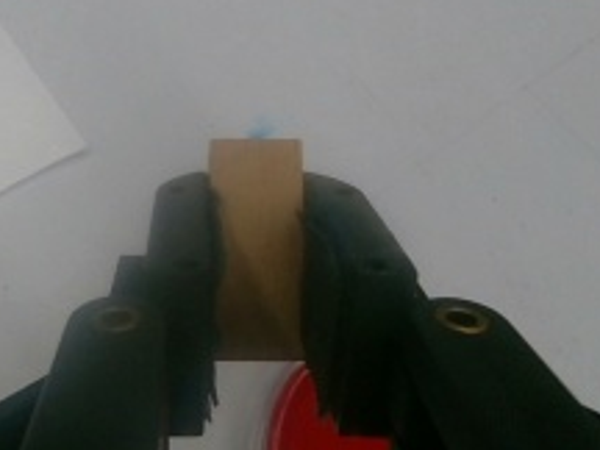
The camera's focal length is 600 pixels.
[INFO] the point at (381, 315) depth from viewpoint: 0.082 m
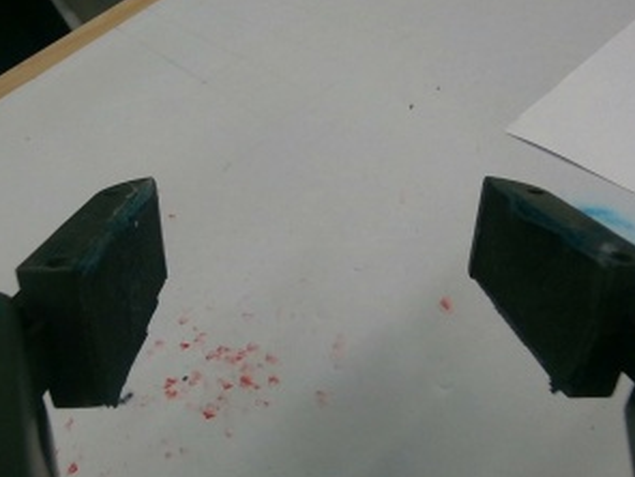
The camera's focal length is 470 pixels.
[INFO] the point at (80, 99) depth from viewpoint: 0.317 m
